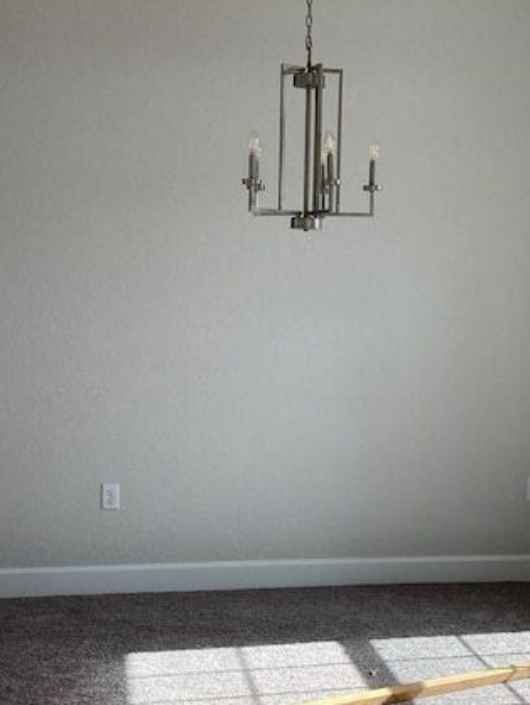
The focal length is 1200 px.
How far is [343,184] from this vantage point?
5.20 metres

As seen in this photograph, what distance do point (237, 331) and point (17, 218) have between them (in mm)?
1021

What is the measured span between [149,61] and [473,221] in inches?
61.0

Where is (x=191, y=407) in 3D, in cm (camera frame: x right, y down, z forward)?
(-32, 24, 520)

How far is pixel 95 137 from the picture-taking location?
510cm

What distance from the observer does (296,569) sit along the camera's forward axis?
5285 mm

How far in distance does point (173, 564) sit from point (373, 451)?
3.33 feet

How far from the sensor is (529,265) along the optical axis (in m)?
5.38

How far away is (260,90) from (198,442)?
1.52m

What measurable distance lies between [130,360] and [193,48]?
4.35ft

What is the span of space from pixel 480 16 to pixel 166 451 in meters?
2.32

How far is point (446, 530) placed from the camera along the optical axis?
212 inches

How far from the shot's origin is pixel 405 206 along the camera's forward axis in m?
5.29

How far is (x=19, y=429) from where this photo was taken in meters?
5.10

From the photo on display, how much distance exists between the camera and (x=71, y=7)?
505 cm

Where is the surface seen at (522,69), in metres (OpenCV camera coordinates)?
(1.13, -1.24, 5.33)

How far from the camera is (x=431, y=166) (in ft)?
17.4

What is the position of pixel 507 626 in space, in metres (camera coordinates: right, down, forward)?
(0.97, 1.10, 4.73)
